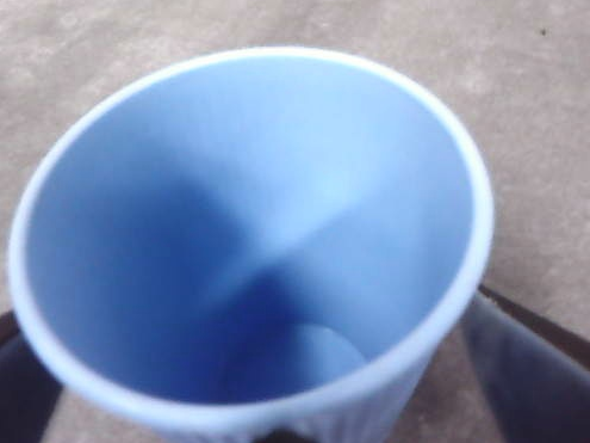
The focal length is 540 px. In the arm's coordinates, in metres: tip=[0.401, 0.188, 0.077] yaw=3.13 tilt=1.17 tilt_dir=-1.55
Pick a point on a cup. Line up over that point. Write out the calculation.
Cup: at (250, 242)
Spot straight below the gripper: (284, 384)
Offset right in the picture: about -0.007 m
Offset up in the picture: about 0.021 m
Picture right, in the arm's axes = (cos(yaw), sin(yaw)) = (cos(3.13), sin(3.13)) = (-1.000, 0.012)
Picture up, in the arm's axes = (-sin(yaw), cos(yaw)) = (-0.012, -1.000)
Move = offset right * picture right + offset up * picture up = -0.007 * (-1.000, 0.012) + 0.021 * (-0.012, -1.000) = (0.007, -0.021) m
New position = tip + move = (0.401, 0.188) + (0.007, -0.021) = (0.408, 0.167) m
Length of the move = sqrt(0.007^2 + (-0.021)^2) = 0.022 m
Lined up already (within 0.02 m)? 0.022 >= 0.02, so no
